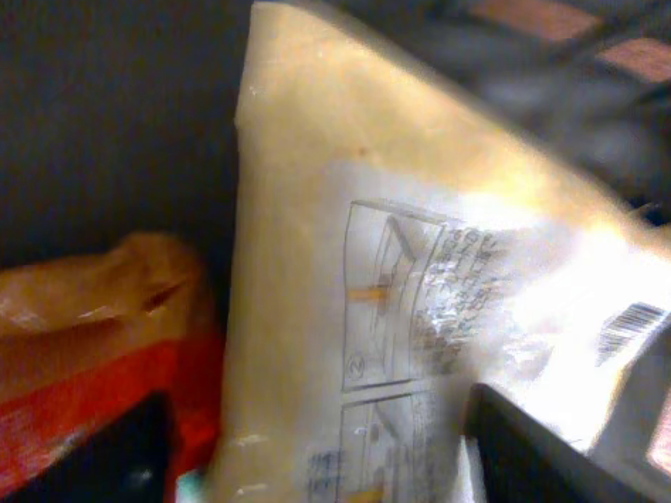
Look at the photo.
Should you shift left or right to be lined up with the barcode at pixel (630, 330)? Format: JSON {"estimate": "right"}
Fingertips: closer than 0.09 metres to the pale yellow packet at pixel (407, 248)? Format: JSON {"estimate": true}
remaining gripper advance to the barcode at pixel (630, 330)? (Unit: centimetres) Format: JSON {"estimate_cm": 3.0}
